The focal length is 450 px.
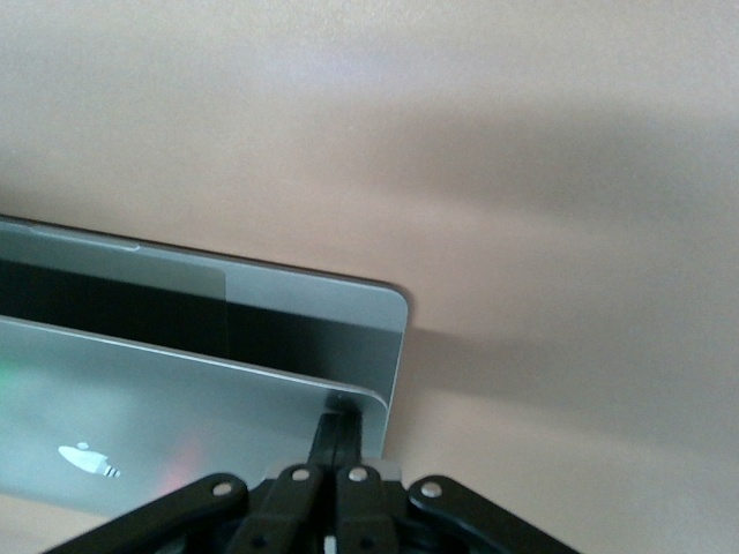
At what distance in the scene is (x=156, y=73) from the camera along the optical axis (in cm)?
17.6

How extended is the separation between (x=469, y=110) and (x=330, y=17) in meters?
0.06

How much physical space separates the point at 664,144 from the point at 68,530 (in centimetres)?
41.8

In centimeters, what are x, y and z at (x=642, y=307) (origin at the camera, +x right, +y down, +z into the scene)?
(11.6, 1.2, 19.0)

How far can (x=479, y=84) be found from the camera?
6.38 inches

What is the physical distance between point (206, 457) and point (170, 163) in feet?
0.43

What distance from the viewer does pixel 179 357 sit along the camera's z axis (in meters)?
0.17

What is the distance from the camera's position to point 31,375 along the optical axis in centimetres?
19.3

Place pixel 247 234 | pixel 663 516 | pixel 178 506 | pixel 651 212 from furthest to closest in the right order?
pixel 663 516, pixel 247 234, pixel 651 212, pixel 178 506

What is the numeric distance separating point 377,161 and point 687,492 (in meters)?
0.23

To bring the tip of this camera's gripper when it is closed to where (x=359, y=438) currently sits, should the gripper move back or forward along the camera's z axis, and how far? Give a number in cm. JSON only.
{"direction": "back", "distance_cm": 2.5}

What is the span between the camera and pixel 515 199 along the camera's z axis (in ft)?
0.58

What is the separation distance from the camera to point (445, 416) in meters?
0.23

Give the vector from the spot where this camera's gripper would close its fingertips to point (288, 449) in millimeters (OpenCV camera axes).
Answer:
(-24, 12, 22)

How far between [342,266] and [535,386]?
0.11 m

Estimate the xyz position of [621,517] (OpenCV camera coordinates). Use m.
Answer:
(0.138, 0.132, 0.245)

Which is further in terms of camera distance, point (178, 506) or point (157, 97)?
point (157, 97)

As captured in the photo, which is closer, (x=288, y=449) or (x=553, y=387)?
(x=288, y=449)

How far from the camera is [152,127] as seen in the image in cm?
18.6

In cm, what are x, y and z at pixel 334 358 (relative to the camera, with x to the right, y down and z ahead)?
(-1.8, 3.8, 21.4)

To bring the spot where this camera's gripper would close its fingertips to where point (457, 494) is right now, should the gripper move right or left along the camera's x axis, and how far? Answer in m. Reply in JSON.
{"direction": "right", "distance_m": 0.031}

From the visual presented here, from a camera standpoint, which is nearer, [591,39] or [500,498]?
[591,39]

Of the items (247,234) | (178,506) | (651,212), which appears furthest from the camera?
(247,234)

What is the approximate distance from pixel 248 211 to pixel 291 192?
22 millimetres

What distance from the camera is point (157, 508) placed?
0.10 metres

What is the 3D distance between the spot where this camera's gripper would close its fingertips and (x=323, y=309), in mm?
62

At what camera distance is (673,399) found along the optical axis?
0.21 metres
